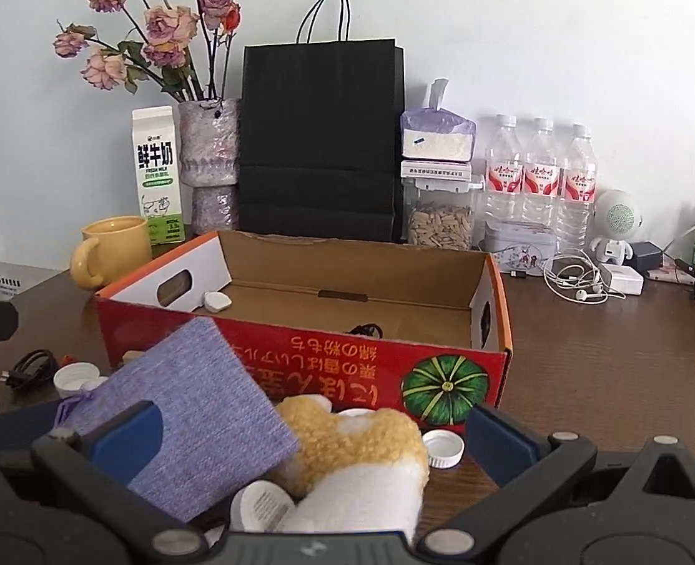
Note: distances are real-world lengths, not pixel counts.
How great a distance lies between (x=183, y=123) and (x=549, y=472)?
0.77 m

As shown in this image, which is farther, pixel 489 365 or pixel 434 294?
pixel 434 294

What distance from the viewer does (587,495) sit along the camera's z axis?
3.09 inches

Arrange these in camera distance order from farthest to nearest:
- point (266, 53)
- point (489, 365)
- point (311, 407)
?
point (266, 53) > point (489, 365) > point (311, 407)

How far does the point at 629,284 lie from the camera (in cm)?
57.5

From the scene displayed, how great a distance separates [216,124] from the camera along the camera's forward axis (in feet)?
2.30

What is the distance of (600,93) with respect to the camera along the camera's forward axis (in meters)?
0.64

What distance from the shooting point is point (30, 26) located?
838 millimetres

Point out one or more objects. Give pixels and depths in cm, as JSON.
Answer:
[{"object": "pouch", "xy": [190, 420], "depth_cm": 22.8}, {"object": "box", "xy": [315, 352], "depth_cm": 31.1}]

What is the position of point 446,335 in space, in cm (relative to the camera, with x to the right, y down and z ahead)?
(10.0, 5.3, 45.7)

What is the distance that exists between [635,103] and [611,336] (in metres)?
0.43

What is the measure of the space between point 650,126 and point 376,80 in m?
0.47

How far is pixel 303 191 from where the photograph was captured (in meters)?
0.71

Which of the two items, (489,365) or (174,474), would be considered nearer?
(174,474)

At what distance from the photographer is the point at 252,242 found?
54.4 cm

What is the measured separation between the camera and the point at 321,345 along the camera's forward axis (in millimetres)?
308

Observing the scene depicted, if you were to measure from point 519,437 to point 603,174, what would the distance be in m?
0.73

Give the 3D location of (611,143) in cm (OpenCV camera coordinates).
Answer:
(44.3, -23.2, 66.1)
